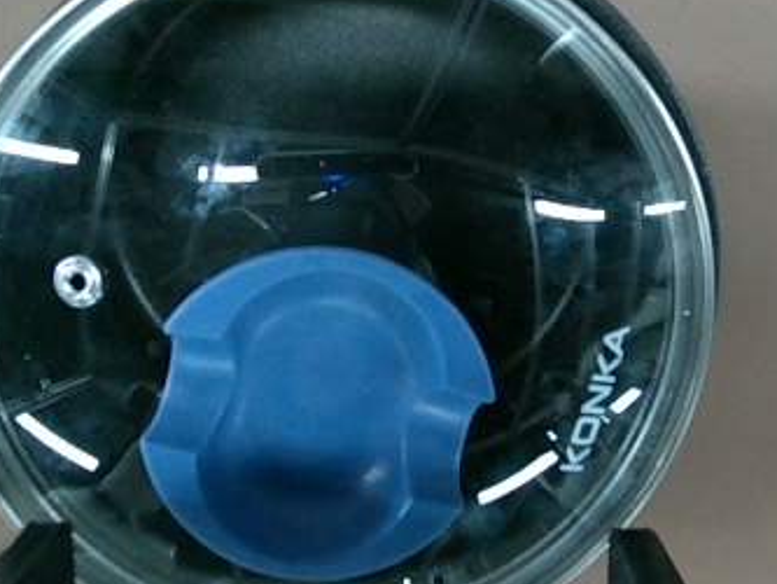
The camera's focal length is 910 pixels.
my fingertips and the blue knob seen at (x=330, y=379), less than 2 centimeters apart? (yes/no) No
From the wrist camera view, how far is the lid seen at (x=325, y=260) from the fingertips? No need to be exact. About 2 inches straight-line.
